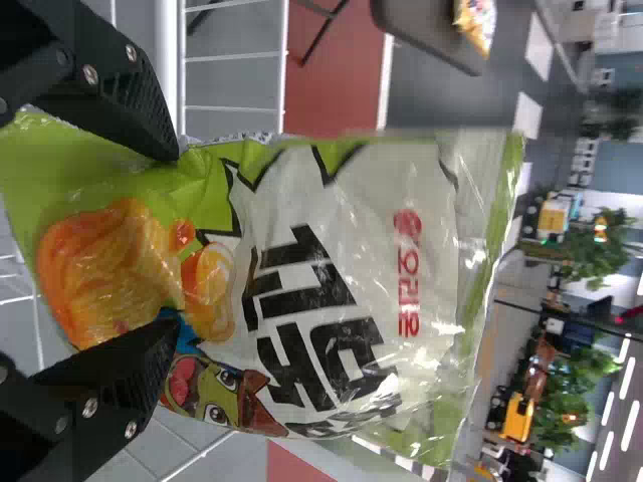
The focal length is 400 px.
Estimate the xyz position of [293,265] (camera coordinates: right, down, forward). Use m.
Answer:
(-0.011, 0.009, 0.134)

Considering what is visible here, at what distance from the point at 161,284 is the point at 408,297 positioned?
94 millimetres

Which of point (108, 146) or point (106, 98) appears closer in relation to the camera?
point (106, 98)

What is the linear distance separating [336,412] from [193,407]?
0.190 ft

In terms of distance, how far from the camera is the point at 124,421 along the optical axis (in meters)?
0.113

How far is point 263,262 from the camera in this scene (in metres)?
0.137

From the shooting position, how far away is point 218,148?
153mm

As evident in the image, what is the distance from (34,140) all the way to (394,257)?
0.148m

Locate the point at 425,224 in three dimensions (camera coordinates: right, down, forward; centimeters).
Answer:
(3.3, -0.5, 13.1)

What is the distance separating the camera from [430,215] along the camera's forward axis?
0.429ft

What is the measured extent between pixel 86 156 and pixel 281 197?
0.092 metres

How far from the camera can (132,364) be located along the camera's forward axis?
0.120 meters

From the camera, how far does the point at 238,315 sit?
0.142 meters

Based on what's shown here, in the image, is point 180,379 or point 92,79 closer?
point 92,79

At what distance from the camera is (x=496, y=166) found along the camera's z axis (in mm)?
128

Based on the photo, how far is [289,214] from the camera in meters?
0.135

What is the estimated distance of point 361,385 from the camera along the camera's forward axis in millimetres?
139

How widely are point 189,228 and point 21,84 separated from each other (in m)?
0.072

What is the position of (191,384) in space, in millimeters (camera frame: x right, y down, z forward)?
(-53, 58, 156)

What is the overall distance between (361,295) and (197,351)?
0.225 ft
